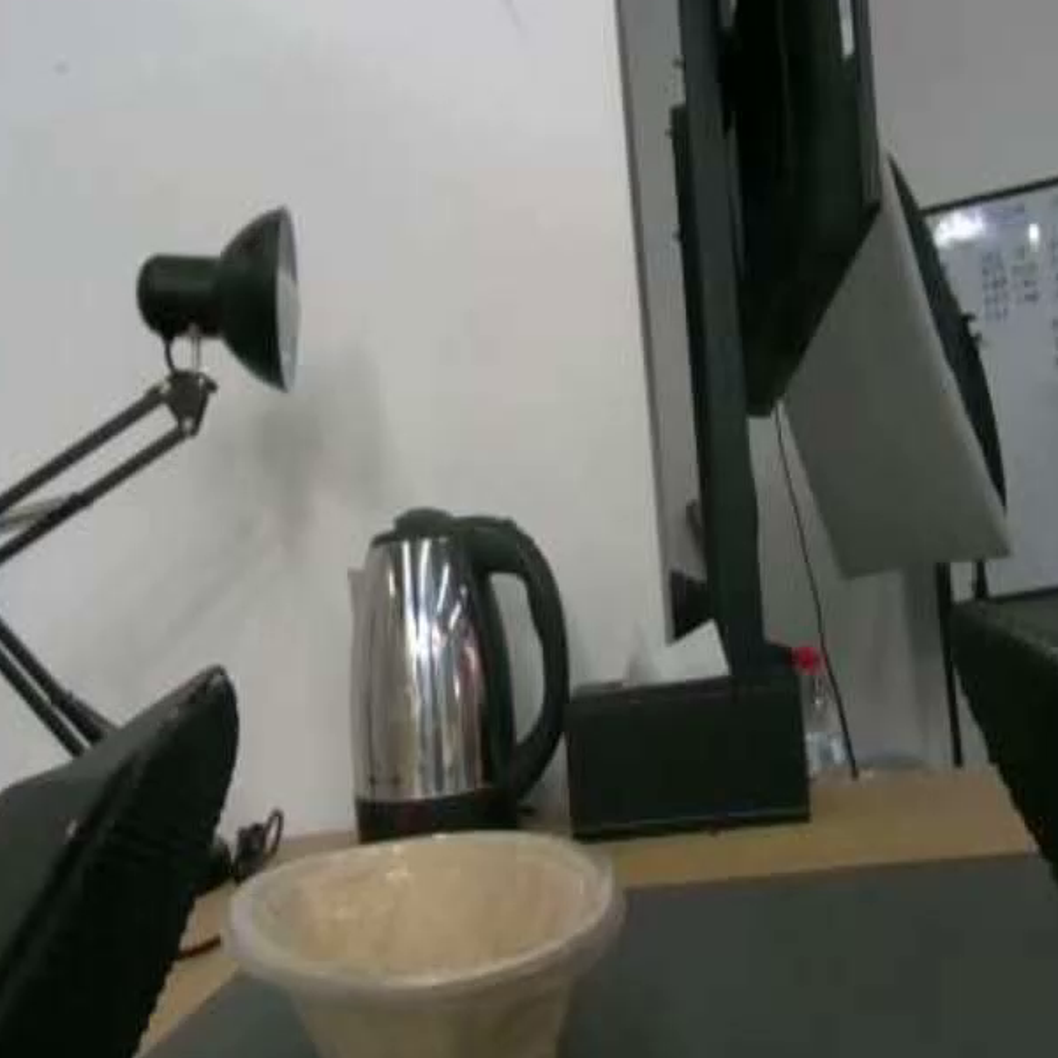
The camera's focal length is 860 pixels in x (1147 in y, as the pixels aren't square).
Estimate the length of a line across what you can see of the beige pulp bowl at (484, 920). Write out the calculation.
Real size ~ 13.3 cm
Opposite edges: (318, 1055), (577, 845)
Size in pixels = sqrt((577 - 318)**2 + (1055 - 845)**2) = 333 px
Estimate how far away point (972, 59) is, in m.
2.553
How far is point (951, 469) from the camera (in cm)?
171.3
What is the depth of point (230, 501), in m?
0.958
